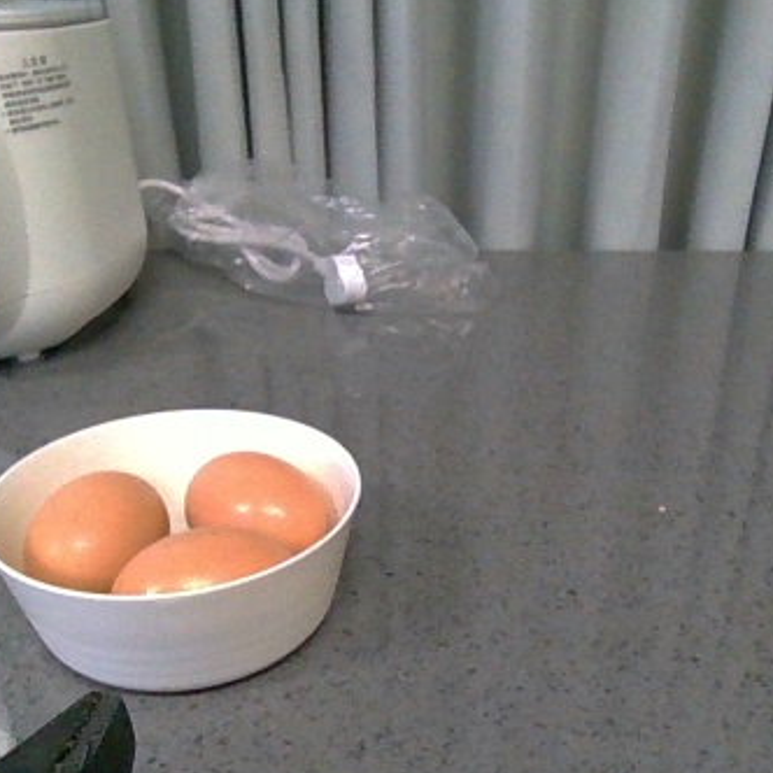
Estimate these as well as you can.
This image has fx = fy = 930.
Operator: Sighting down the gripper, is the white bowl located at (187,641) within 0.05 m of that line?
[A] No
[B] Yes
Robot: A
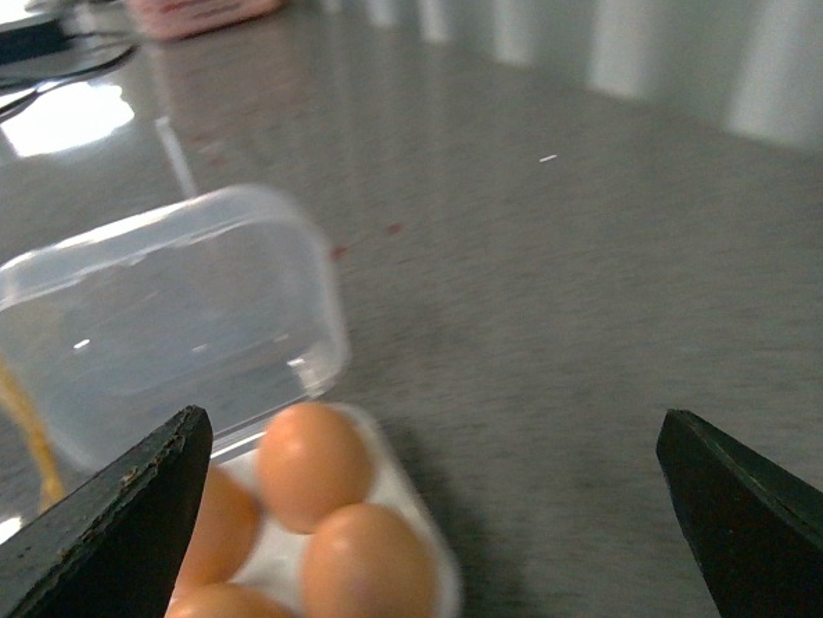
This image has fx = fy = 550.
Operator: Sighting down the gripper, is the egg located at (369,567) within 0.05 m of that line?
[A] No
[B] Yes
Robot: A
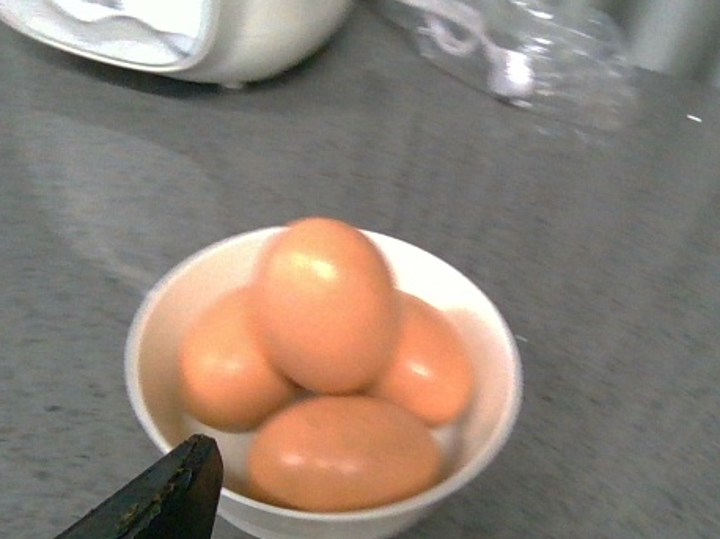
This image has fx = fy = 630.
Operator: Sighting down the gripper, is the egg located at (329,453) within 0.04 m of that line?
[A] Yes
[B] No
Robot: B
